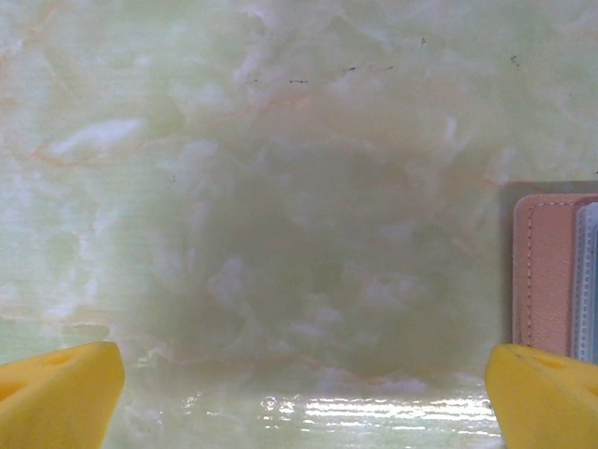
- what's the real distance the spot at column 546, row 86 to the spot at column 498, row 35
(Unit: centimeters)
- 2.2 cm
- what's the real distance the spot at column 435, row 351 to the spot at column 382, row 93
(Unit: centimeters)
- 8.2 cm
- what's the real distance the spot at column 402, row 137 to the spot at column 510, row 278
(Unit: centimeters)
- 5.5 cm
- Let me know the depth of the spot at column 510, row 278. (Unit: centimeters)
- 11.4 cm
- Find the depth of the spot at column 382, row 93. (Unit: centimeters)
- 11.4 cm
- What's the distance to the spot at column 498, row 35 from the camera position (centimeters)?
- 11.3 cm
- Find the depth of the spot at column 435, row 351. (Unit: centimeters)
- 11.5 cm
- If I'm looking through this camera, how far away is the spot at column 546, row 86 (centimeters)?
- 11.3 cm
